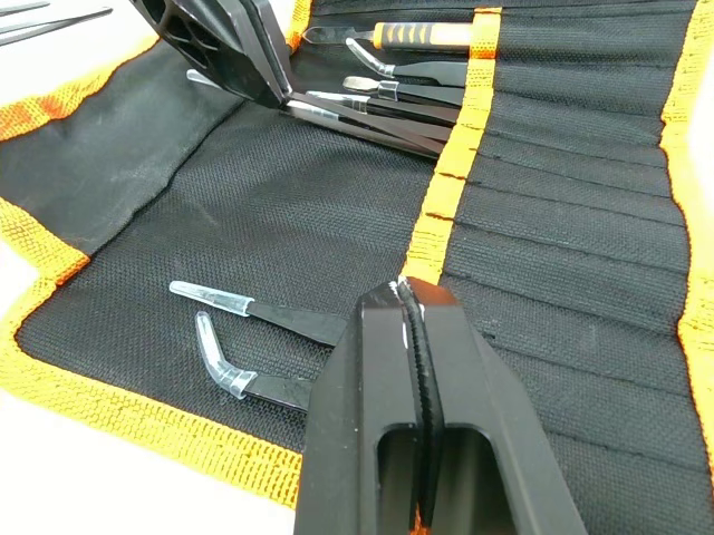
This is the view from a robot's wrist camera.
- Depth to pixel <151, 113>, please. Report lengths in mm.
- around 158 millimetres
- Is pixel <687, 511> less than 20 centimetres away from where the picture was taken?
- yes
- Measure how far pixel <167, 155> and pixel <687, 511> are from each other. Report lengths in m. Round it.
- around 0.17 metres
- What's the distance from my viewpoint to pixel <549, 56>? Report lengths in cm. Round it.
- around 16 centimetres
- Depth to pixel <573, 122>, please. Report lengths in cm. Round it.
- around 15 centimetres
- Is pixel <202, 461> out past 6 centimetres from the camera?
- yes
